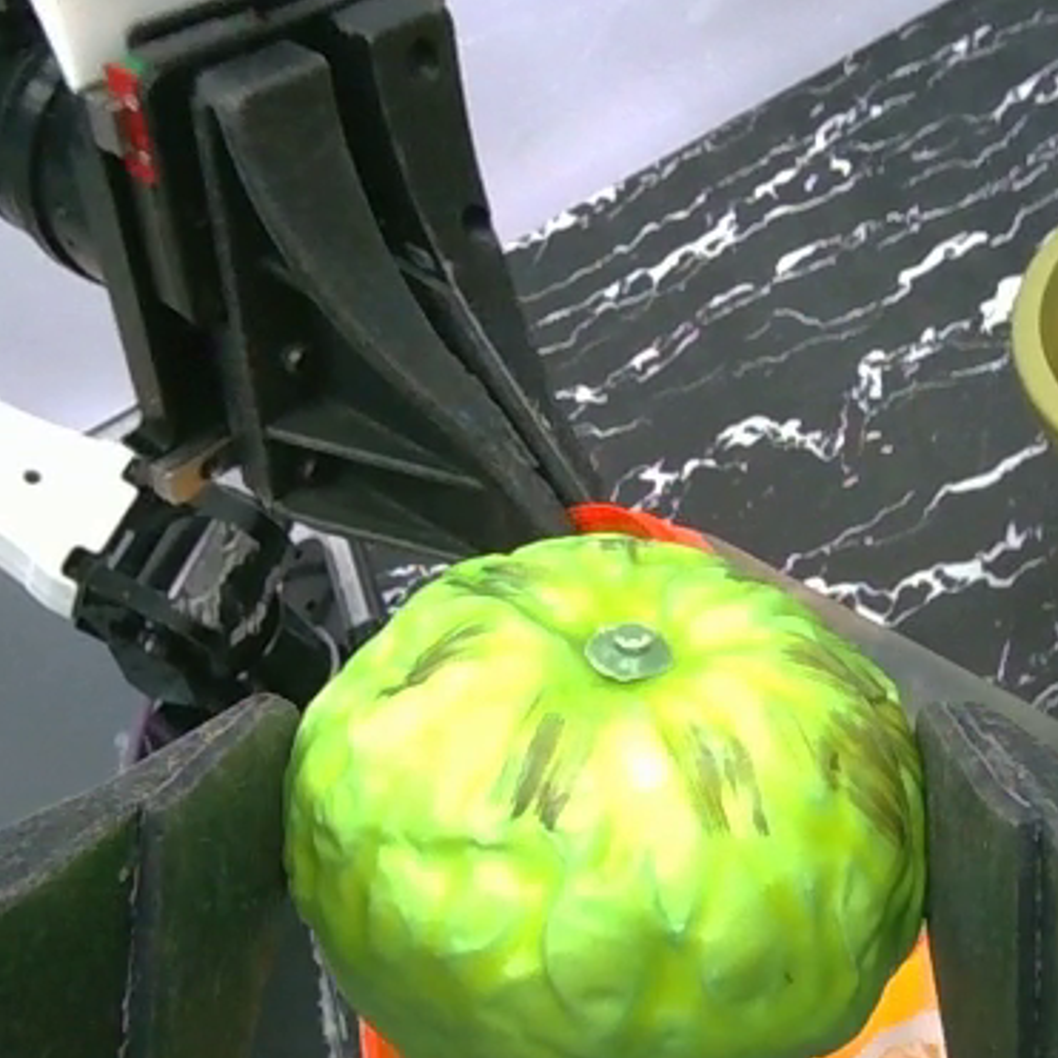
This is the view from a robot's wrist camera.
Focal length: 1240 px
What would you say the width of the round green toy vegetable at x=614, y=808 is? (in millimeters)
65

